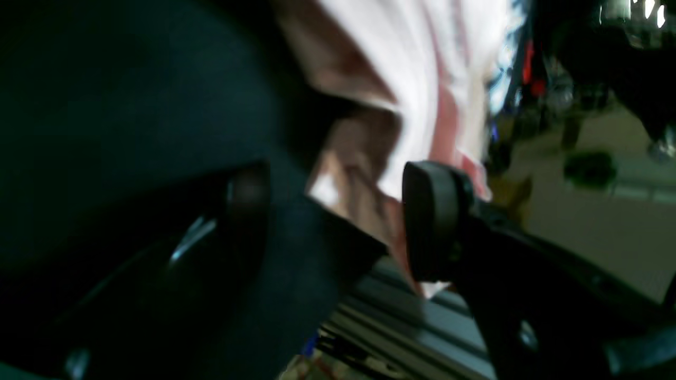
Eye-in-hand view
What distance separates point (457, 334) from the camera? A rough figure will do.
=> 23 centimetres
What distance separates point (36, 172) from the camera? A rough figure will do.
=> 7 centimetres
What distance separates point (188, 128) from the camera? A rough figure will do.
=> 10 centimetres
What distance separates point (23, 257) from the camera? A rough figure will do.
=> 7 centimetres
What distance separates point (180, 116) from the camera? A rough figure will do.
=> 9 centimetres
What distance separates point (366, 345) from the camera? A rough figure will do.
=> 29 centimetres
